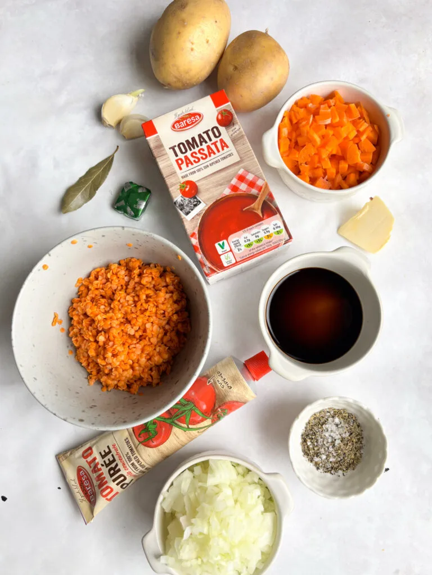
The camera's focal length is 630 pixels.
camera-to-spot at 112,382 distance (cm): 47.2
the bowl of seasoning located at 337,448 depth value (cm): 50.8
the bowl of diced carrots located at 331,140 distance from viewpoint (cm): 49.6
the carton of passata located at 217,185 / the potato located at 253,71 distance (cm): 9.2
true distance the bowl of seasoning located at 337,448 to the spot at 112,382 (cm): 18.7
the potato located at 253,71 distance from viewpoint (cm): 48.8
